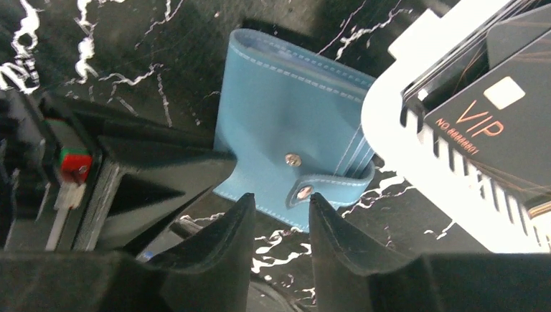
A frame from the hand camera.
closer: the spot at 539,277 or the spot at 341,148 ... the spot at 539,277
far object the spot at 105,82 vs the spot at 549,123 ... the spot at 105,82
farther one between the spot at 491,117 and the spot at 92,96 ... the spot at 92,96
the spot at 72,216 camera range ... 11 centimetres
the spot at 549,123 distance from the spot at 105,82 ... 22 centimetres
